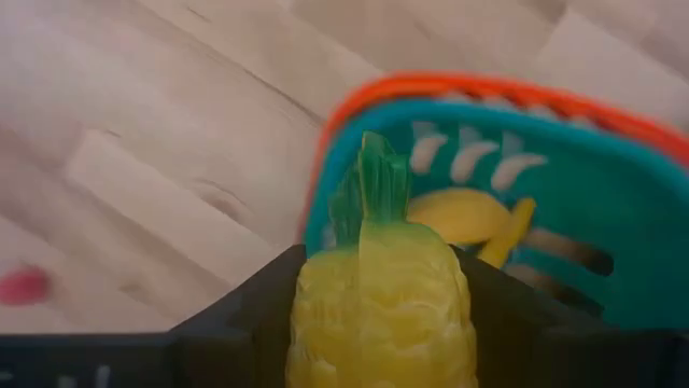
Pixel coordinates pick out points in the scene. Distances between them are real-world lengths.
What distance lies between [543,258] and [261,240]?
190 millimetres

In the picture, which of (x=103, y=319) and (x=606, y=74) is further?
(x=103, y=319)

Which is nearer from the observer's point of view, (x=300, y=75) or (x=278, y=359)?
(x=278, y=359)

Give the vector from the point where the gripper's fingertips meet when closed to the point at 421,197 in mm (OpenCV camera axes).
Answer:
(40, -17, 111)

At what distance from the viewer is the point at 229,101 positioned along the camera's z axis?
0.785ft

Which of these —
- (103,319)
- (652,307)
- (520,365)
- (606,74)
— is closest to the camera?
(520,365)

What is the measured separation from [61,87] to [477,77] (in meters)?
0.288

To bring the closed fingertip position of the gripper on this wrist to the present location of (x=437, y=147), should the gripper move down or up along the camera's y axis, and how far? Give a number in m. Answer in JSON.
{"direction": "up", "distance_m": 0.049}

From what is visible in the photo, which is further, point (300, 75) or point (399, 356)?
point (300, 75)

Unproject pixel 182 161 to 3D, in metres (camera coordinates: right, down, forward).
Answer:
(-0.113, -0.025, 0.246)

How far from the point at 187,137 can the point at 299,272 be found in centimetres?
19.3

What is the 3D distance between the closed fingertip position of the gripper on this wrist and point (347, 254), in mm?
29

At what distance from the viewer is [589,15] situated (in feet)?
0.716

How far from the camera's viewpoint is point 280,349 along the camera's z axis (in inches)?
3.00

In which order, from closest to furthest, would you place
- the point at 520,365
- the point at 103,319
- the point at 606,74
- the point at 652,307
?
the point at 520,365
the point at 652,307
the point at 606,74
the point at 103,319

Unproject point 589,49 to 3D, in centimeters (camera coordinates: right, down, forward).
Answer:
(15.9, -9.4, 22.0)

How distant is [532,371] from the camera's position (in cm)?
6.2

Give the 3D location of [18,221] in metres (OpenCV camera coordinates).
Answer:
(-0.242, 0.019, 0.259)

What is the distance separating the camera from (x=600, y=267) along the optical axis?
20.5 centimetres

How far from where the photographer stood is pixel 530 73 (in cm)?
22.4

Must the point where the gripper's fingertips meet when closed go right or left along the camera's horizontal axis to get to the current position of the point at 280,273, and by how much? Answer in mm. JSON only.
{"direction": "left", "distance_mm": 25}

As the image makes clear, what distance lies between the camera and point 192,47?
0.237 metres

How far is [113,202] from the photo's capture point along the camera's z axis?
0.253 meters

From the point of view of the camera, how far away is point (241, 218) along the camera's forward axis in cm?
24.8

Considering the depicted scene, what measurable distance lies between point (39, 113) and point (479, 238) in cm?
31.6

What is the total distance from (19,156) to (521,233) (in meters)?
0.356
